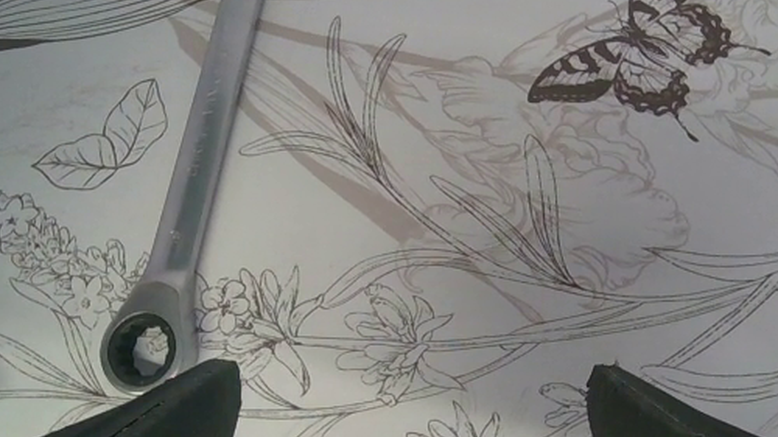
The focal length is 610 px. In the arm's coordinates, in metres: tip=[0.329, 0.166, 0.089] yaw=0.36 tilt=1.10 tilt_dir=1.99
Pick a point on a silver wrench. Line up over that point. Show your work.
Silver wrench: at (159, 304)
Going straight down, the gripper lands at: (434, 399)
Gap right in the picture ≈ -0.106 m
Gap up in the picture ≈ 0.038 m
Picture right, in the arm's axes = (cos(yaw), sin(yaw)) = (cos(0.36), sin(0.36)) = (0.936, 0.352)
Picture up, in the arm's axes = (-sin(yaw), cos(yaw)) = (-0.352, 0.936)
Move = gap right × picture right + gap up × picture up = -0.106 × (0.936, 0.352) + 0.038 × (-0.352, 0.936) = (-0.113, -0.002) m
Target = tip + move = (0.329, 0.166) + (-0.113, -0.002) = (0.216, 0.164) m
Length of the move = √((-0.113)² + (-0.002)²) = 0.113 m
Lined up already (within 0.02 m)? 0.113 ≥ 0.02, so no
